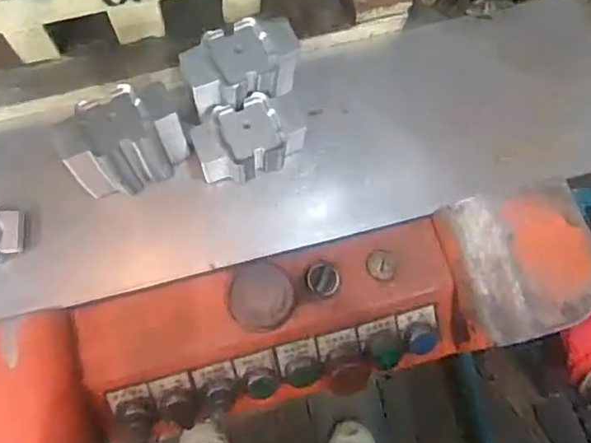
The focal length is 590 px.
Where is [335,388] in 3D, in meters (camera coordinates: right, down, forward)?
(0.033, 0.146, 0.567)

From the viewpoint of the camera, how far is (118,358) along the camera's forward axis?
553 millimetres

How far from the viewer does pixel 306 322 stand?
1.895 feet

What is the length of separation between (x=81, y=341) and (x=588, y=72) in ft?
1.902

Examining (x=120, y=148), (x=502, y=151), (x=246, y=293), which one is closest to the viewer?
(x=120, y=148)

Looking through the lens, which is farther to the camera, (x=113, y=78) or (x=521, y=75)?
(x=521, y=75)

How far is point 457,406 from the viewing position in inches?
53.83

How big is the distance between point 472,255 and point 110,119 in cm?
34.7

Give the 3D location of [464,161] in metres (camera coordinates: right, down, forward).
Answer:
(0.164, -0.062, 0.600)

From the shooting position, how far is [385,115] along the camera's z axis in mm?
618

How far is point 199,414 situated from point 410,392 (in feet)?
2.898

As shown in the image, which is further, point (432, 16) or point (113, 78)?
point (432, 16)

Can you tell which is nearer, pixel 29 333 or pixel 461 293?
pixel 29 333

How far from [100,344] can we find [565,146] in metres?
0.488

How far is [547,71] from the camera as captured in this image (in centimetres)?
64.0

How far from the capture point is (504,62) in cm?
64.0

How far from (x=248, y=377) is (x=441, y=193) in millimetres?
252

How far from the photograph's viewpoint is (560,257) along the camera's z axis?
0.553 metres

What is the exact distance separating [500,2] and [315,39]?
203 mm

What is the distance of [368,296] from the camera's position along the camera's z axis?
1.907 ft

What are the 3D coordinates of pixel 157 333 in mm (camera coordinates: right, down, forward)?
(-130, 101, 562)

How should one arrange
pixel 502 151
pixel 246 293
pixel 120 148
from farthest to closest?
pixel 502 151, pixel 246 293, pixel 120 148

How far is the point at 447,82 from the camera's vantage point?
0.626 metres
